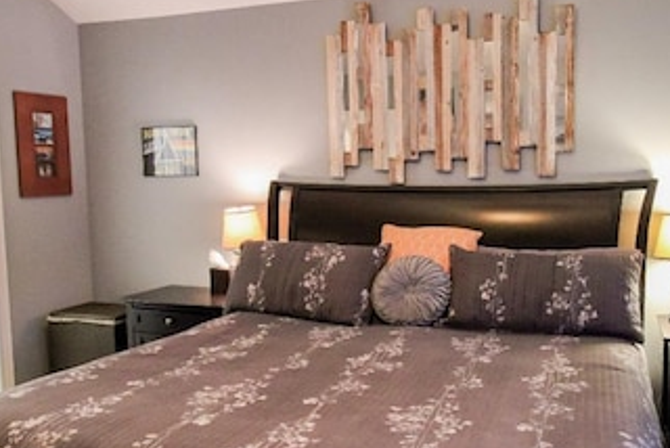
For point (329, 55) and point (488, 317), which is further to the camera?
point (329, 55)

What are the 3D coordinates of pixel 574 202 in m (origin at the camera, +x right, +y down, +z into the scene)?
(1.13, -0.10, 3.01)

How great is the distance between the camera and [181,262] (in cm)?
415

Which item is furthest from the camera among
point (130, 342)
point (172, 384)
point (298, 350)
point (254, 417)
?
point (130, 342)

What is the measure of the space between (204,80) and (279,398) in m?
2.60

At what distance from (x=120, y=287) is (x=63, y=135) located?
39.8 inches

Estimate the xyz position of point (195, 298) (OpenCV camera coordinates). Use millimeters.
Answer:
(-751, 410, 3636)

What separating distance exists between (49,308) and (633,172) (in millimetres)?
3421

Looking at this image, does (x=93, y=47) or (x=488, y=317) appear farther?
(x=93, y=47)

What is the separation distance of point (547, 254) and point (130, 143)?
2.73 metres

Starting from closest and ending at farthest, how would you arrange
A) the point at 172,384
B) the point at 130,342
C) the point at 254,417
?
the point at 254,417 < the point at 172,384 < the point at 130,342

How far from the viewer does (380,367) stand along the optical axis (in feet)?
6.98

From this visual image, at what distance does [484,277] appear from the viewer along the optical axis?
2679 mm

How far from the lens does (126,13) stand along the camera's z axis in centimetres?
409

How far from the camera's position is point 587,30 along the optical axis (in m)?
3.06

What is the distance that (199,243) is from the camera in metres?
4.08

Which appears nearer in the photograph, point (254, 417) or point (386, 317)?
point (254, 417)

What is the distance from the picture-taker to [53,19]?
4.13 meters

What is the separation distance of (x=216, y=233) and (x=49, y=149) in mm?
1116

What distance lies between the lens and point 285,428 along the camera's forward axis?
1595mm

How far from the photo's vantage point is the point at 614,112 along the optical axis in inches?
120

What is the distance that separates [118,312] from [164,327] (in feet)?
2.03

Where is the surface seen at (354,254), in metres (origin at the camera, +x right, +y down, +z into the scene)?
(0.10, 0.14, 2.96)
